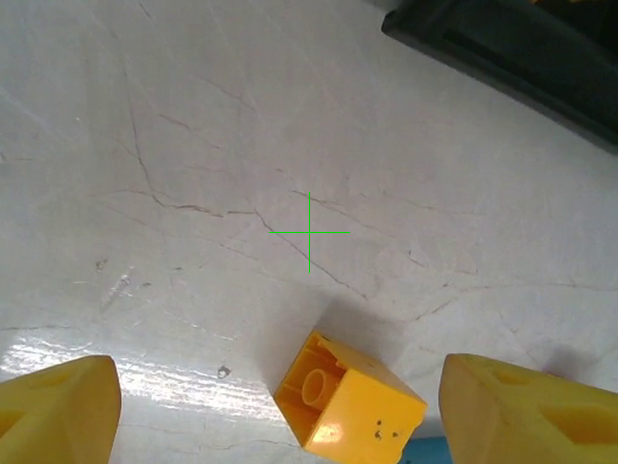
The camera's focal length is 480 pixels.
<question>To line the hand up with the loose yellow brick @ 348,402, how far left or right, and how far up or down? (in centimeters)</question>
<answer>right 2.4 and down 5.8</answer>
